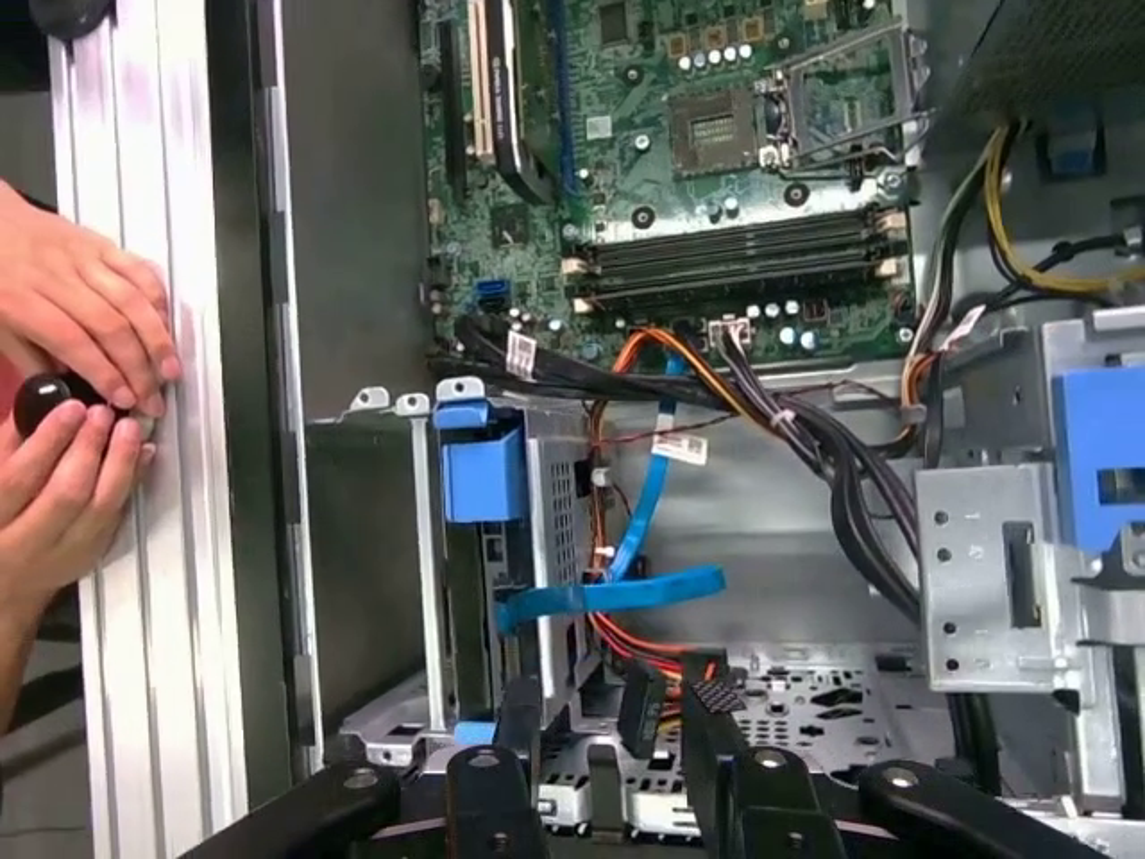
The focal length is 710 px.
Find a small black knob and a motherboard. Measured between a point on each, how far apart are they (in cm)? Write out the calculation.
Small black knob: at (49, 389), depth: about 43.2 cm
Motherboard: at (682, 165), depth: about 35.8 cm
Offset across the image: about 39.3 cm
Depth offset = 43.2 - 35.8 = 7.4 cm
Total distance = sqrt(offset across the image^2 + depth offset^2) = sqrt(39.3^2 + 7.4^2) = 40.0 cm
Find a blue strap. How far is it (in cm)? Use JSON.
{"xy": [698, 582], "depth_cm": 21.5}
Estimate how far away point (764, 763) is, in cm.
11.1
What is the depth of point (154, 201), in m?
0.475
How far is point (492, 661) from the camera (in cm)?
24.0
